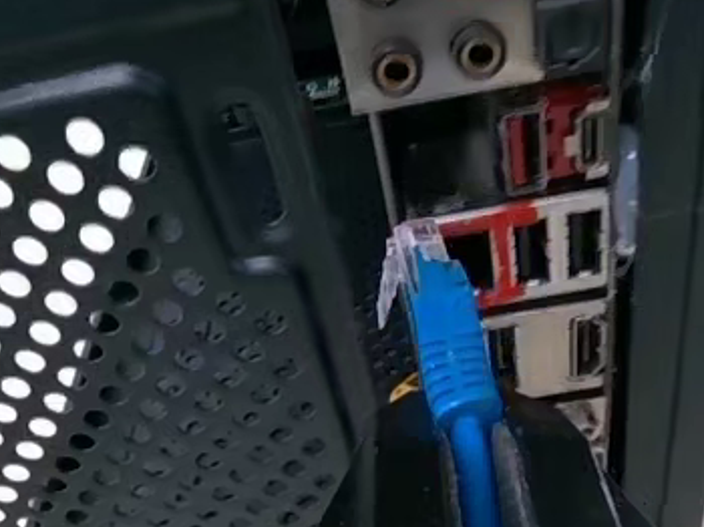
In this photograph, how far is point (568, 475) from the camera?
68 mm

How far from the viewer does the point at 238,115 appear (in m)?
0.114

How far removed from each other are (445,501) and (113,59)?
72 mm

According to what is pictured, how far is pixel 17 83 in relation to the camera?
0.348 feet

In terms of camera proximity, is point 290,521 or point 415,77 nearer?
point 415,77

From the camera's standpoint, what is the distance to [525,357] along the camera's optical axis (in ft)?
0.476

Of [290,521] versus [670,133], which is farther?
[290,521]

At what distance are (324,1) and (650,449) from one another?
11.0 centimetres

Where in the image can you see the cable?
(453, 365)

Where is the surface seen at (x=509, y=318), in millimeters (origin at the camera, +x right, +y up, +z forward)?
(28, -10, 140)

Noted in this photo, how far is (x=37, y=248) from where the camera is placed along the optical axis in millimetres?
122

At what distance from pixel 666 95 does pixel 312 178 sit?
0.053 metres

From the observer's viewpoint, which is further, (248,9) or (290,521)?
(290,521)

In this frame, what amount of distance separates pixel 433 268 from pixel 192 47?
0.042 metres

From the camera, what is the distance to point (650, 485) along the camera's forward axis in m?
0.165

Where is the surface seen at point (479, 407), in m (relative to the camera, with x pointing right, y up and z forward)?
(0.013, -0.015, 0.079)

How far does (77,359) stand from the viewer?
0.444 feet

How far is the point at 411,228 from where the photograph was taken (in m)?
0.123
